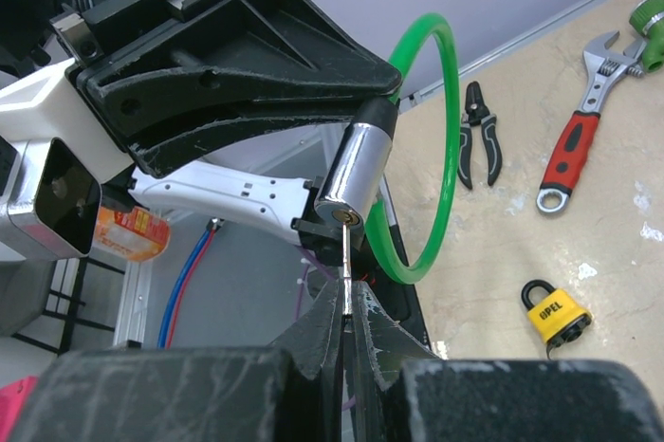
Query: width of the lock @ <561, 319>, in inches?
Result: approximately 1.7 in
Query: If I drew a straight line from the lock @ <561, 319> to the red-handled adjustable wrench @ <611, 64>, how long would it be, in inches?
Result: approximately 12.5 in
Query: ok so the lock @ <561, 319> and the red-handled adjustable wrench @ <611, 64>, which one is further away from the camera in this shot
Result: the red-handled adjustable wrench
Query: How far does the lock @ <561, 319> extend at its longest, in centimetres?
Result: approximately 6.8 cm
